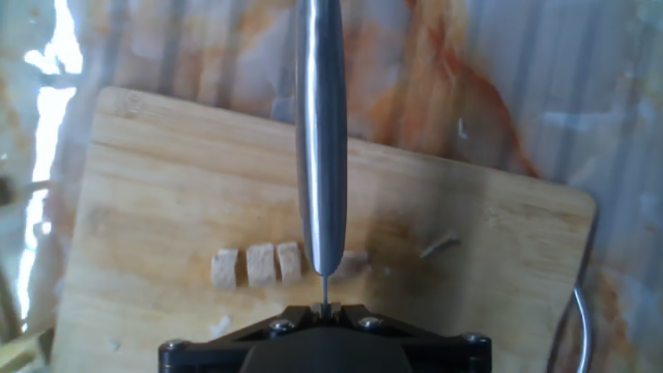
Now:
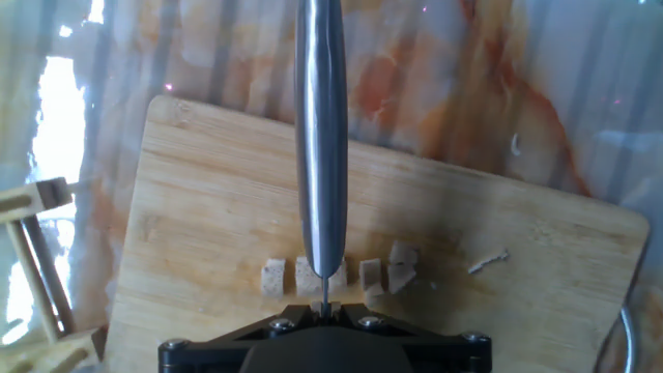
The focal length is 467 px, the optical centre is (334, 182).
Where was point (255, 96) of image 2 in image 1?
[206, 87]
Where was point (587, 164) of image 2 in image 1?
[533, 146]
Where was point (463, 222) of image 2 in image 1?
[414, 205]
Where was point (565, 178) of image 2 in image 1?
[511, 160]
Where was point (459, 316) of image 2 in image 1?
[415, 302]
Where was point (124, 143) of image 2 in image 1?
[74, 137]
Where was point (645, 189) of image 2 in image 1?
[591, 169]
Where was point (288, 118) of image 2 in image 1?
[242, 108]
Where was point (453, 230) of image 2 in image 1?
[404, 214]
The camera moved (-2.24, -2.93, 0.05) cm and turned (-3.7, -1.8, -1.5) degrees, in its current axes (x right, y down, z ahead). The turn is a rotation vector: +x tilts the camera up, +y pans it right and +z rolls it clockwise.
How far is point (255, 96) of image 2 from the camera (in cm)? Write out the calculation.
Match in image 1: (206, 87)
Lens distortion: small
With the camera's turn undone = (206, 87) rotated by (3.7, 1.8, 1.5) degrees = (223, 53)
Shift in y = 53 − 96 = -43 px
Pixels from centre = 53 − 182 = -129 px
Depth = (focal length × move down − pixels from centre × move ahead) / shift = (467 × (-2.93) − (-129) × 0.05) / (-43) = (-1368.31 − (-6.45)) / (-43) = -1361.86 / (-43) = 31.7 cm
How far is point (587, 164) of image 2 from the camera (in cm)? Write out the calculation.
Match in image 1: (533, 146)
Lens distortion: small
With the camera's turn undone = (533, 146) rotated by (3.7, 1.8, 1.5) degrees = (553, 120)
Shift in y = 120 − 164 = -44 px
Pixels from centre = 120 − 182 = -62 px
Depth = (focal length × move down − pixels from centre × move ahead) / shift = (467 × (-2.93) − (-62) × 0.05) / (-44) = (-1368.31 − (-3.1)) / (-44) = -1365.21 / (-44) = 31.0 cm
